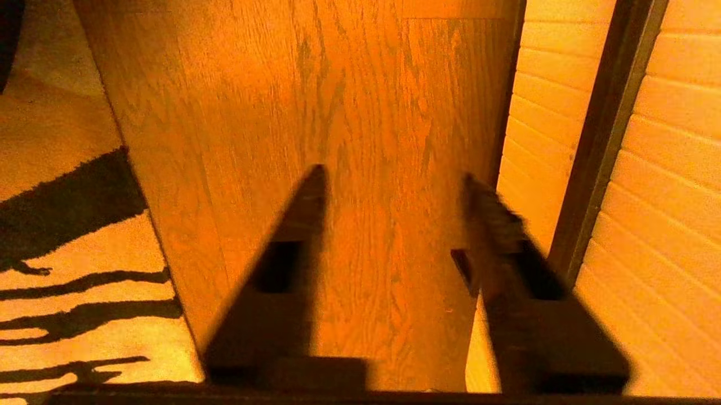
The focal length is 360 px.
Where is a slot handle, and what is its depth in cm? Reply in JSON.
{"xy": [602, 129], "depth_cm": 22.2}
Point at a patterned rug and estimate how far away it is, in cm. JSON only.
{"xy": [68, 224], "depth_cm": 47.1}
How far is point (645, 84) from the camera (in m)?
0.198
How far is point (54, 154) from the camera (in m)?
0.430
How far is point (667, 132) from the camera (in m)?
0.187
